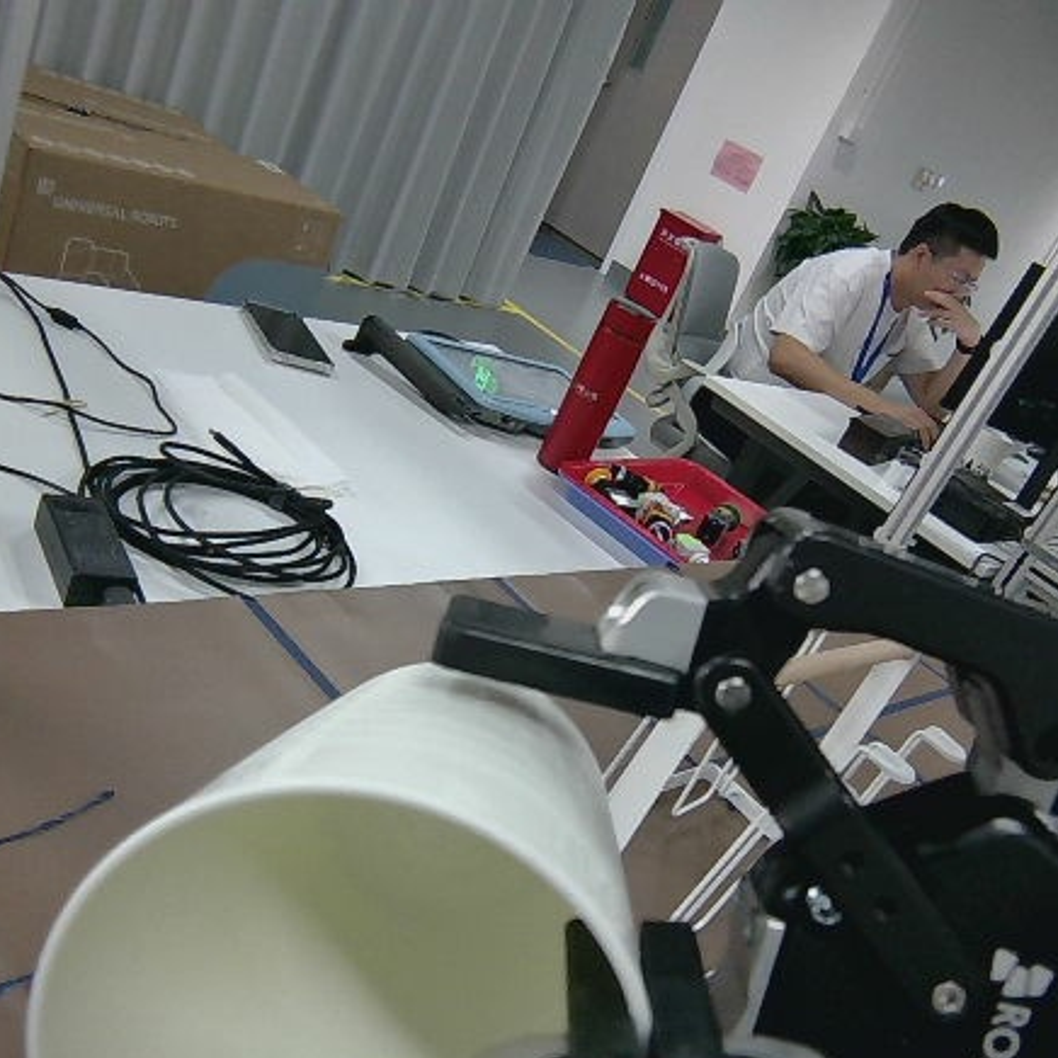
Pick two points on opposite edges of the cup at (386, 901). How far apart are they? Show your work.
Physical size ~ 8.2 cm
Endpoints: (37, 973), (617, 854)
Size in pixels = sqrt((617 - 37)**2 + (973 - 854)**2) = 592 px
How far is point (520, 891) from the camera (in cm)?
19.8
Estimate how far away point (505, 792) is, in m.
0.151
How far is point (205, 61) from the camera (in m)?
3.485
